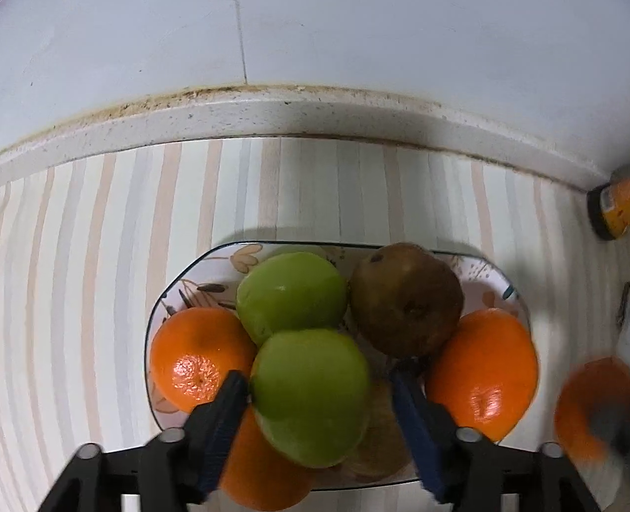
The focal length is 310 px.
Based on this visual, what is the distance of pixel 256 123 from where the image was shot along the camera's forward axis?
8.41 inches

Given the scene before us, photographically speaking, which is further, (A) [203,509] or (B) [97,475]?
(A) [203,509]

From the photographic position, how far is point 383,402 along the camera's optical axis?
13.4 centimetres

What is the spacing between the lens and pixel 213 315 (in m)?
0.150

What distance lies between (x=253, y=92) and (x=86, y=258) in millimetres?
178

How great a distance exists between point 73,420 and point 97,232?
0.515 ft

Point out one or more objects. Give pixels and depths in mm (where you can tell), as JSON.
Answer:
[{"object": "blurred orange fruit", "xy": [594, 405]}, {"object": "striped worktop", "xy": [68, 281], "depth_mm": 188}, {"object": "plate", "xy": [177, 286], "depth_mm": 171}]

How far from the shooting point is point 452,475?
0.176 feet

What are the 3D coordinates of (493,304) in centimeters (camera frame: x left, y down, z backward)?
(-13.3, 3.2, -19.7)

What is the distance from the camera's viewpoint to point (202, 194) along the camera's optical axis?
0.213 meters

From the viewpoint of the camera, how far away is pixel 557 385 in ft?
0.679

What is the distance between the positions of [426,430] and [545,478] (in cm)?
3.7

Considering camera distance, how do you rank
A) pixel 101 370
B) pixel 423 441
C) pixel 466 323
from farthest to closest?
pixel 101 370
pixel 466 323
pixel 423 441

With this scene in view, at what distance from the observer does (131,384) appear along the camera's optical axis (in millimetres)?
177

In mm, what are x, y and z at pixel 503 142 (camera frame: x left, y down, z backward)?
(-164, -105, -218)

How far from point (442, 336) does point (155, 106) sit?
24.2 cm

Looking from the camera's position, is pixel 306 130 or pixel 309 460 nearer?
pixel 309 460

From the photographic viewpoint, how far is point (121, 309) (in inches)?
7.43
